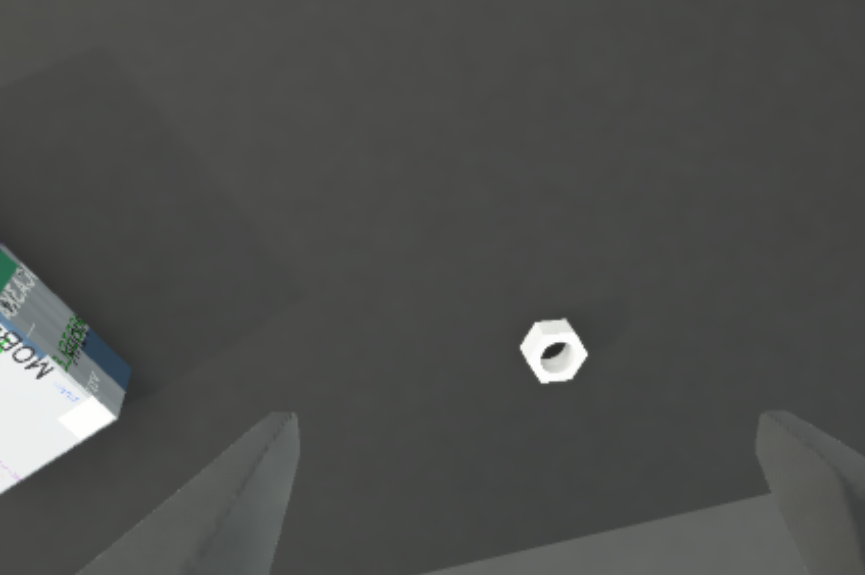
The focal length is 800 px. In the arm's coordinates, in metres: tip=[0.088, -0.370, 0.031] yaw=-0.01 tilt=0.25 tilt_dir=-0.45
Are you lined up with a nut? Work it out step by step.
Nut: at (562, 359)
Where the gripper would land: (433, 236)
Gap right in the picture ≈ 0.037 m
Gap up in the picture ≈ -0.042 m
Picture right, in the arm's axes = (cos(yaw), sin(yaw)) = (cos(-0.01), sin(-0.01)) = (1.000, -0.010)
Picture up, in the arm's axes = (-sin(yaw), cos(yaw)) = (0.010, 1.000)
Move = gap right · picture right + gap up · picture up = 0.037 · (1.000, -0.010) + (-0.042) · (0.010, 1.000) = (0.037, -0.042) m
Target = tip + move = (0.088, -0.370) + (0.037, -0.042) = (0.125, -0.412) m
Distance to move = √(0.037² + (-0.042)²) = 0.056 m
Lined up (within 0.02 m)? 0.056 ≥ 0.02, so no
